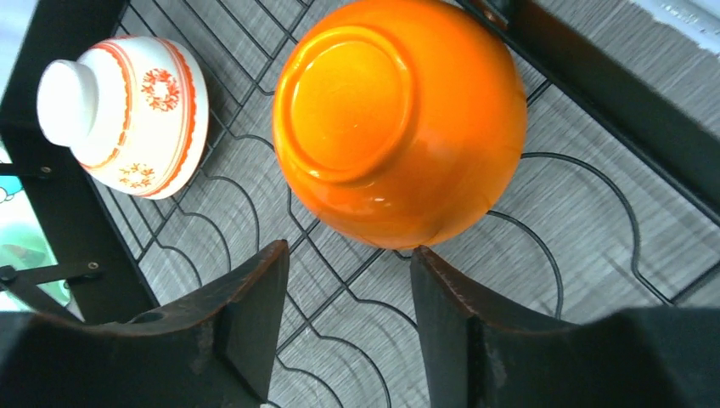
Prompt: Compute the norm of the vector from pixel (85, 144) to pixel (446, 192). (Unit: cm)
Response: approximately 21.7 cm

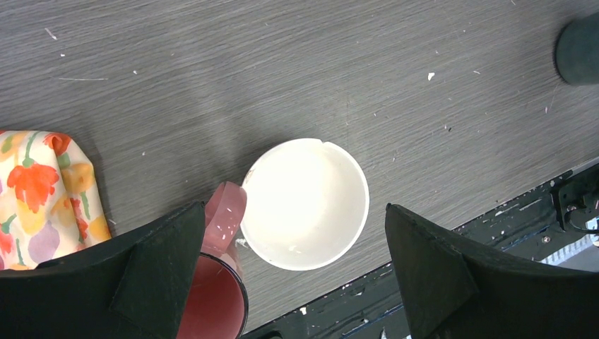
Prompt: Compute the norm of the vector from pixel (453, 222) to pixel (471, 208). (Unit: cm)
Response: approximately 3.1 cm

